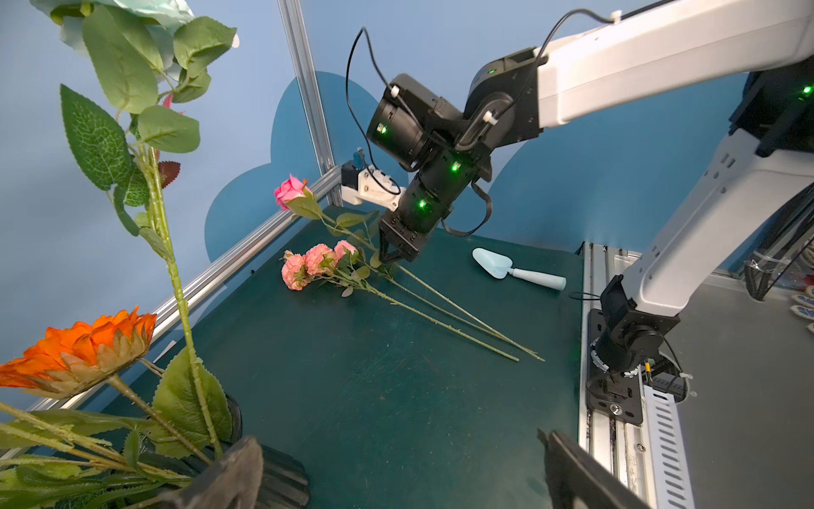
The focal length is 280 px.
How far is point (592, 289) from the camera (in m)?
0.578
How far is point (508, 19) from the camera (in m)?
0.493
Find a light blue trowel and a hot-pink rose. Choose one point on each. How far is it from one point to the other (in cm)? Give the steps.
Light blue trowel: at (493, 262), depth ≈ 61.8 cm
Hot-pink rose: at (289, 189), depth ≈ 42.1 cm
Offset across the image ≈ 37.6 cm
Depth offset = 61.8 − 42.1 = 19.7 cm
Straight-line distance = √(offset across the image² + depth offset²) = √(37.6² + 19.7²) = 42.4 cm
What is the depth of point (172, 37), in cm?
19.1
